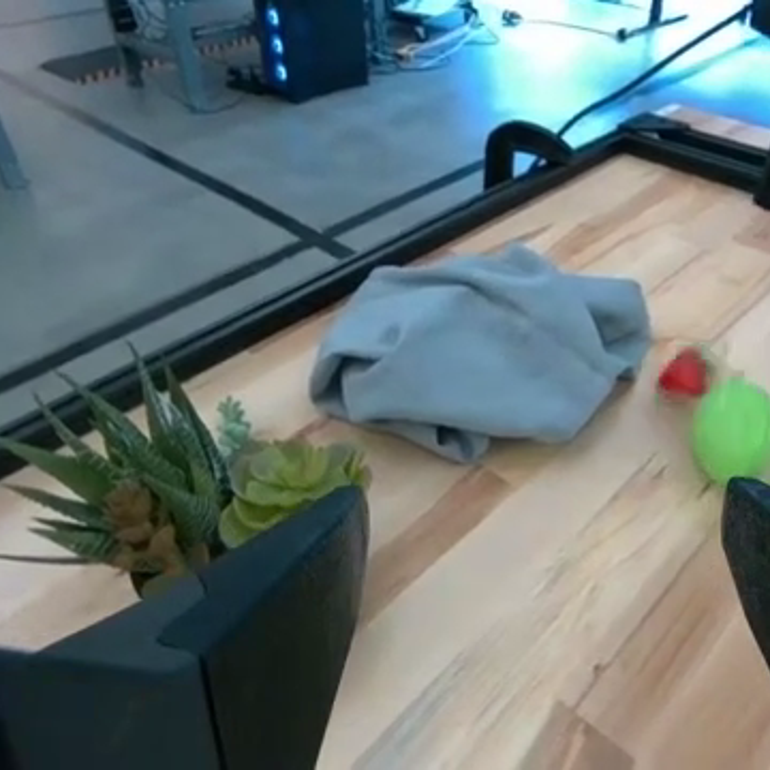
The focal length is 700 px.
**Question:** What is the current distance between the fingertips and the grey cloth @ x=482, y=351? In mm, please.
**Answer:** Roughly 315 mm

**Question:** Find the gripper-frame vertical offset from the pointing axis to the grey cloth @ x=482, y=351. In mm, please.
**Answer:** 65 mm down

